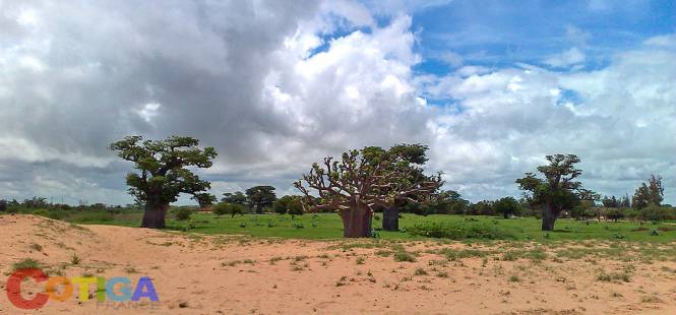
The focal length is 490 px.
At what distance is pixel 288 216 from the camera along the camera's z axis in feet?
228

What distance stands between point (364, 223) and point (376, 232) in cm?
676

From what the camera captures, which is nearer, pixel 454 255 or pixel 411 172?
pixel 454 255

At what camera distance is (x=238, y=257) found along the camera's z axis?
2086 centimetres

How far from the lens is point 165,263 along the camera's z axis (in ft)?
61.3

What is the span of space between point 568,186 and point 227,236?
33.4m

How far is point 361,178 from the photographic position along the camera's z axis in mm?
32938

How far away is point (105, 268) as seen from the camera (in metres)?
15.5

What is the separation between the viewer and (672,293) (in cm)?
1402

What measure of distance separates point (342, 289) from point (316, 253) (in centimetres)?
777

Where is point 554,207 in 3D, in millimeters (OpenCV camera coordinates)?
(21001, 4880, 47719)

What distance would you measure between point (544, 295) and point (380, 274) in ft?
15.1

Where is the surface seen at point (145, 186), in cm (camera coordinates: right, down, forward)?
(-1677, 253, 4294)

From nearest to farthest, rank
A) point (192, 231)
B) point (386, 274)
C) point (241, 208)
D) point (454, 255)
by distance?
point (386, 274) < point (454, 255) < point (192, 231) < point (241, 208)

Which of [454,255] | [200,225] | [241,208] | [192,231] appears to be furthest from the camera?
[241,208]

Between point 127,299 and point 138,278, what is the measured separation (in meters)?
2.42

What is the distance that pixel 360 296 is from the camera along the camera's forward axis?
1242 cm

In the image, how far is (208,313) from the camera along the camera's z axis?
1068cm

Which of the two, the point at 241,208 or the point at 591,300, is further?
the point at 241,208

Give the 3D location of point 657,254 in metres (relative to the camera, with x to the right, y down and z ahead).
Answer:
(15.04, 4.58, 23.19)

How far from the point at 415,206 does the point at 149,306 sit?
5338 cm

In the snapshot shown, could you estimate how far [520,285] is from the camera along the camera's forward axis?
1421cm

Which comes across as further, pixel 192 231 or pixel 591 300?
pixel 192 231
